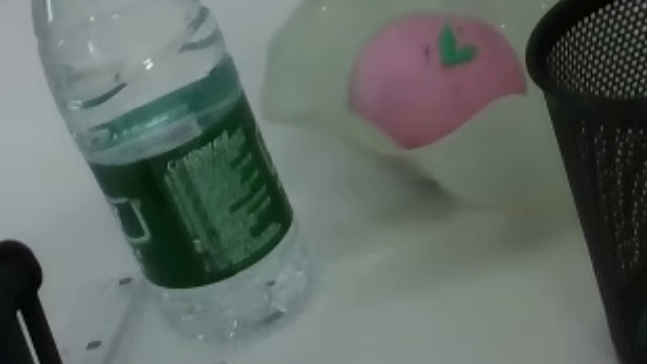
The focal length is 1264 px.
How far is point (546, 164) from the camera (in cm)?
43.6
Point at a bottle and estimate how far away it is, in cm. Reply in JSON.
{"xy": [166, 137], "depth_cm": 40.9}
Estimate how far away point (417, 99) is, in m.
0.465
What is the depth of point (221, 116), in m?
0.415
